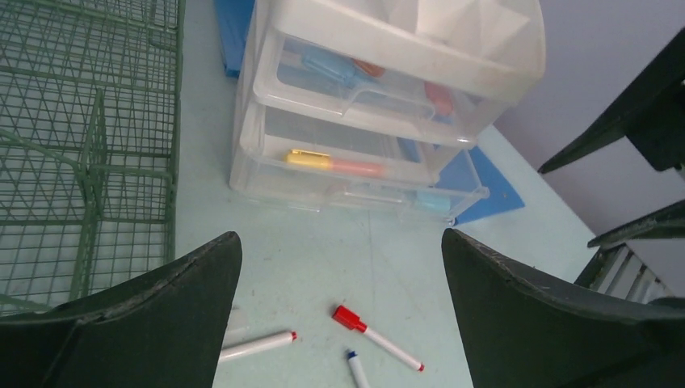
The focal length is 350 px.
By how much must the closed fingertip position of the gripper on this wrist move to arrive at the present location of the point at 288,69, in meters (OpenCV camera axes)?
(-0.046, -0.126, 0.150)

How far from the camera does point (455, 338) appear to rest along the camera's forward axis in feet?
1.27

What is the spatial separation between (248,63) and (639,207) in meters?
0.69

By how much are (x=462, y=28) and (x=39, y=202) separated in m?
0.38

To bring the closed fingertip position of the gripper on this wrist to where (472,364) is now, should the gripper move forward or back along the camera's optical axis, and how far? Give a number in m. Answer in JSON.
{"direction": "back", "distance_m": 0.034}

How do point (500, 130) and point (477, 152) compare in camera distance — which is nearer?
point (477, 152)

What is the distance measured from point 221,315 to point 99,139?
0.915 feet

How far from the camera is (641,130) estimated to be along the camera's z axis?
26.1cm

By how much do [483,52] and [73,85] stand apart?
415mm

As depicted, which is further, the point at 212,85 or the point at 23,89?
the point at 212,85

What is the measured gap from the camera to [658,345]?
0.163ft

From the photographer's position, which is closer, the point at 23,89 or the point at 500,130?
the point at 23,89

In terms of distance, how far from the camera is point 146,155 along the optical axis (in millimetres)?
358

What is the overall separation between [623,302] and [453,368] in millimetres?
342

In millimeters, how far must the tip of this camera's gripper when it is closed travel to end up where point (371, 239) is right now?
272

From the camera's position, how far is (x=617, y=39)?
555 millimetres

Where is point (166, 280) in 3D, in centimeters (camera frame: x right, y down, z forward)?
(-4.7, 2.2, 9.1)

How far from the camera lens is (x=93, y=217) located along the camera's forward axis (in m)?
0.29

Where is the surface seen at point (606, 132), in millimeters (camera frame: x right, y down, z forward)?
(190, -45, 250)

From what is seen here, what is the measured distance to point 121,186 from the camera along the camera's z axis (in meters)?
0.33

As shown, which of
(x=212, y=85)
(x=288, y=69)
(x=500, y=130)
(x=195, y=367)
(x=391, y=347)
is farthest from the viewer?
(x=500, y=130)

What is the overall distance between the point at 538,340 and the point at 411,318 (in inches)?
12.70

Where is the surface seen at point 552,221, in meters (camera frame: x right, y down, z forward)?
(0.359, 0.044, 0.592)

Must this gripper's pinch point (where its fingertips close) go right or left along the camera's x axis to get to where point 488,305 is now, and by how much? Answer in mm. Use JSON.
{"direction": "right", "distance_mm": 44}

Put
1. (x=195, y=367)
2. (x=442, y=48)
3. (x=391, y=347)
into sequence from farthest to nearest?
(x=391, y=347), (x=442, y=48), (x=195, y=367)

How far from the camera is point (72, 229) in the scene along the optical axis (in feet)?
0.96

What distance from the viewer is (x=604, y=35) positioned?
1.856ft
